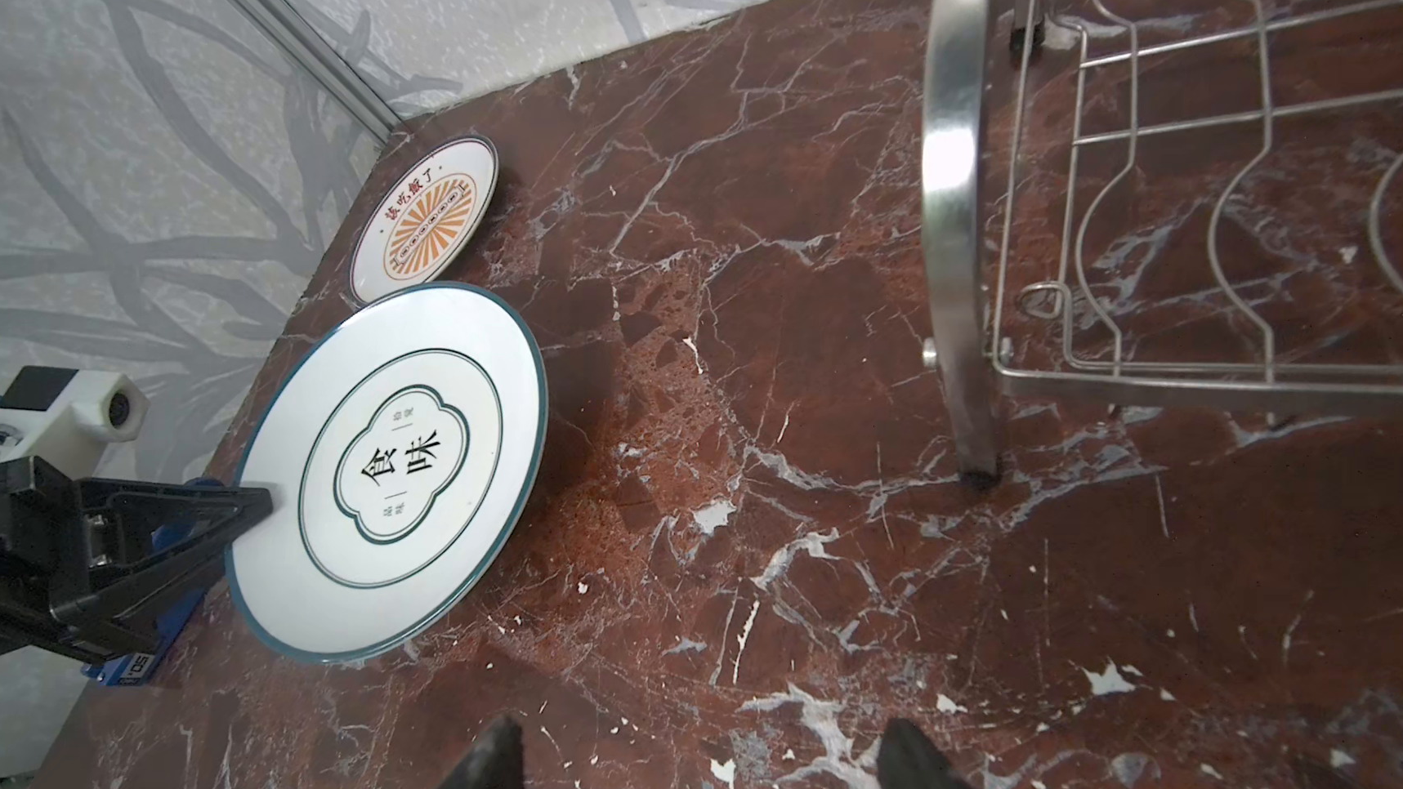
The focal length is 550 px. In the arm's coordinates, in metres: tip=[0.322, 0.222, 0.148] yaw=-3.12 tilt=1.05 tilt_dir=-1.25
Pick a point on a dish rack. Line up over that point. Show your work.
Dish rack: at (1213, 160)
Where the gripper would land: (860, 749)
Gap right in the picture: about 0.176 m
Gap up in the picture: about 0.197 m
Picture right, in the arm's axes = (cos(yaw), sin(yaw)) = (cos(-3.12), sin(-3.12)) = (-1.000, -0.022)
Picture up, in the arm's axes = (-sin(yaw), cos(yaw)) = (0.022, -1.000)
Move = gap right * picture right + gap up * picture up = 0.176 * (-1.000, -0.022) + 0.197 * (0.022, -1.000) = (-0.172, -0.201) m
Goal = tip + move = (0.322, 0.222) + (-0.172, -0.201) = (0.150, 0.021) m
Distance to move = sqrt((-0.172)^2 + (-0.201)^2) = 0.265 m
Lined up already (within 0.02 m)? 0.265 >= 0.02, so no
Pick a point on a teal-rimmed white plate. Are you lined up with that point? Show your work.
Teal-rimmed white plate: at (400, 432)
Where the gripper would land: (860, 749)
Gap right in the picture: about -0.243 m
Gap up in the picture: about 0.163 m
Picture right, in the arm's axes = (cos(yaw), sin(yaw)) = (cos(-3.12), sin(-3.12)) = (-1.000, -0.022)
Picture up, in the arm's axes = (-sin(yaw), cos(yaw)) = (0.022, -1.000)
Move = gap right * picture right + gap up * picture up = -0.243 * (-1.000, -0.022) + 0.163 * (0.022, -1.000) = (0.247, -0.158) m
Goal = tip + move = (0.322, 0.222) + (0.247, -0.158) = (0.569, 0.064) m
Distance to move = sqrt(0.247^2 + (-0.158)^2) = 0.293 m
Lined up (within 0.02 m)? 0.293 >= 0.02, so no
